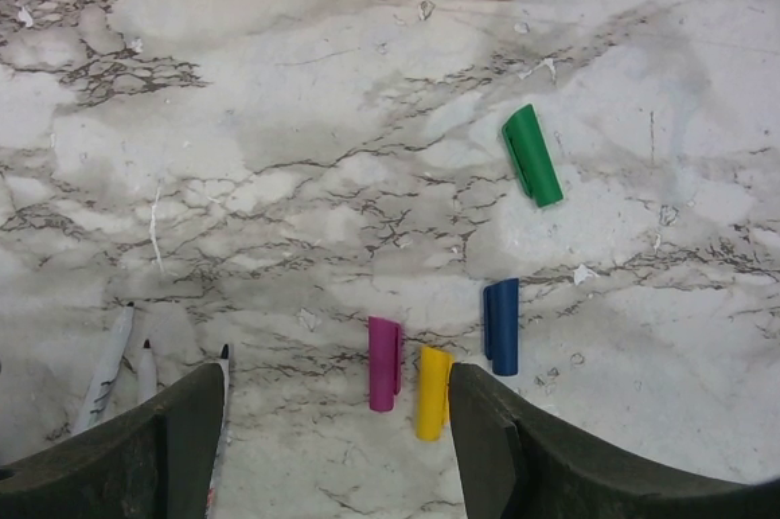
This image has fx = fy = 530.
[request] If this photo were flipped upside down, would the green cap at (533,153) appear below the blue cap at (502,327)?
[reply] Yes
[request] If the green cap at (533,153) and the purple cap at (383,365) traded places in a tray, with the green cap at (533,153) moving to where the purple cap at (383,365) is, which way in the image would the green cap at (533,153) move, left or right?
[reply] Left
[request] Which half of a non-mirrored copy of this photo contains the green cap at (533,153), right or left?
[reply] Right
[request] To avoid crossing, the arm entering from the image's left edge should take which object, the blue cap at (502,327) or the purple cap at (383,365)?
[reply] The purple cap
